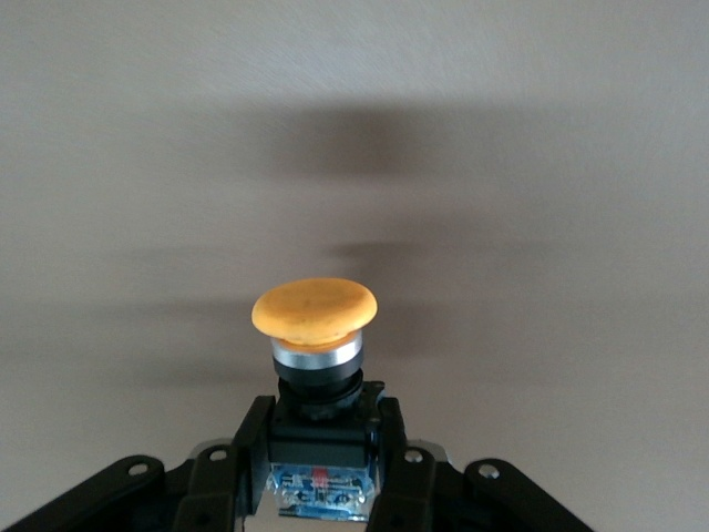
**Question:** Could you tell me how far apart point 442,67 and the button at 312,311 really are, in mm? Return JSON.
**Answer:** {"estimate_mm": 124}

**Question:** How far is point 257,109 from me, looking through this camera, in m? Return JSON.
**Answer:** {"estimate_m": 0.192}

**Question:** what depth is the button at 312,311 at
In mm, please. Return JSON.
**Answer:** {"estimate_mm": 133}

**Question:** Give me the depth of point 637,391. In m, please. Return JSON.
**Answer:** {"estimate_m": 0.241}

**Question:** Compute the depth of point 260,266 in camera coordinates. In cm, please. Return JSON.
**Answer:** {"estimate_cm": 21.8}

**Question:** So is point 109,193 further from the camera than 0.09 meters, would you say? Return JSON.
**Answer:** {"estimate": true}

